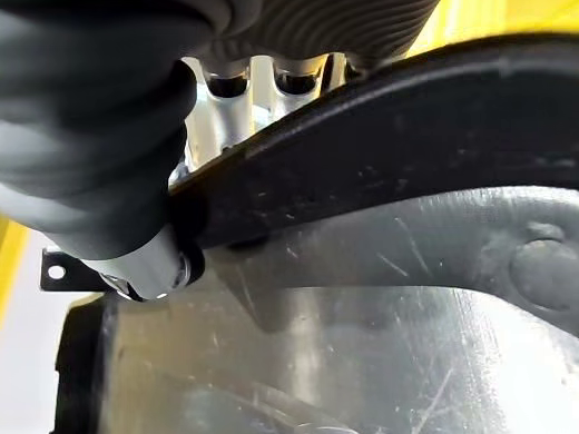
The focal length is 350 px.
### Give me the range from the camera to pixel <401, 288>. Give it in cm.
Approx. 9.7 centimeters.

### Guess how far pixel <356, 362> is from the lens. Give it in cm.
Approx. 10.2 centimeters.

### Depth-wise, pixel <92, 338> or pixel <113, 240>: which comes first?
Pixel <113, 240>.

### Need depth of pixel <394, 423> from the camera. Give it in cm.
Approx. 9.6 centimeters.

